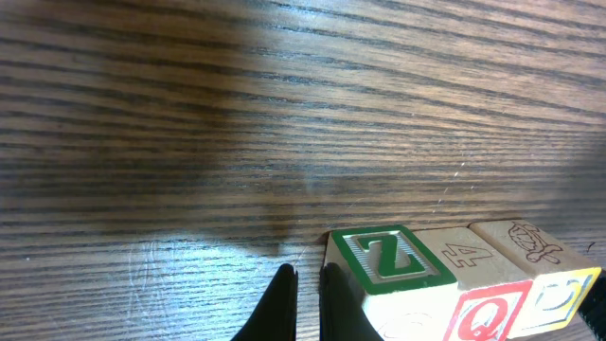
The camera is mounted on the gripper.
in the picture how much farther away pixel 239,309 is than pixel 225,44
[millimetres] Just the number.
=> 36
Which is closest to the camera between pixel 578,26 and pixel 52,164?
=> pixel 52,164
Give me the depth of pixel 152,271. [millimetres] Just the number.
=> 95
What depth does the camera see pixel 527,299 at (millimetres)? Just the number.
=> 101
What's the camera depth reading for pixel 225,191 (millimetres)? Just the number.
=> 90
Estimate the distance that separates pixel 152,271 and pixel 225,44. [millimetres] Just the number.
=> 71
